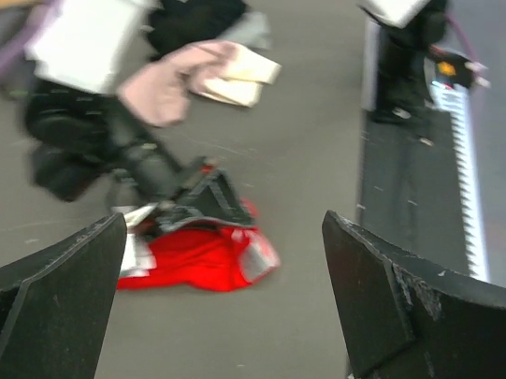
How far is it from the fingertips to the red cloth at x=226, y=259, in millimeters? 277 mm
